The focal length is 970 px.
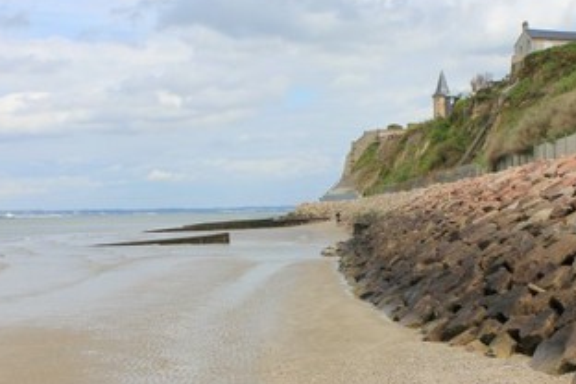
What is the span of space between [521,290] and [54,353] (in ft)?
20.6

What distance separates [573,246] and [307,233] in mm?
41453

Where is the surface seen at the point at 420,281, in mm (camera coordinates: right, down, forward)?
(2210, 1498, 16035)

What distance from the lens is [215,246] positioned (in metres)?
42.0

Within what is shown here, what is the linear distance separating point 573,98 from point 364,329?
30.0 meters

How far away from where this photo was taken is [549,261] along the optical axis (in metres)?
11.1

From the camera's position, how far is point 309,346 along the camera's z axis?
41.3 ft

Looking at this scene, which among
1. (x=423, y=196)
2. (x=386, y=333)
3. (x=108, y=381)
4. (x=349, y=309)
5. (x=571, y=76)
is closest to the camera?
(x=108, y=381)

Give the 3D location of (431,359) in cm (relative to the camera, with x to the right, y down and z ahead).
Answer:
(156, 182, 1040)

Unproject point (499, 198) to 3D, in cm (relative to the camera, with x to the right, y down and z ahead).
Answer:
(439, 13, 1991)

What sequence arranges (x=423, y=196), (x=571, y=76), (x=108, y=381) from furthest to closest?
(x=571, y=76) > (x=423, y=196) > (x=108, y=381)

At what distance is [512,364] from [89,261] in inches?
1073

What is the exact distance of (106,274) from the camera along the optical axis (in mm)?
27679

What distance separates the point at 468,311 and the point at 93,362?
15.4 ft

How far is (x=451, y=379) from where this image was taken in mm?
9159

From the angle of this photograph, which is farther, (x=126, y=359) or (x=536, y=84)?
(x=536, y=84)

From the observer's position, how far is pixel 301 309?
16.9m

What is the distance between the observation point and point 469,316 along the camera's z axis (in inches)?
446

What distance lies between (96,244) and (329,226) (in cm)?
1693

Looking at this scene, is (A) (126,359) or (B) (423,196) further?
(B) (423,196)

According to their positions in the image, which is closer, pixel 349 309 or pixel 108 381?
pixel 108 381

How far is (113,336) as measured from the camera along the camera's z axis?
1440cm

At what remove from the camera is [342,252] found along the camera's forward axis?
32.4 metres
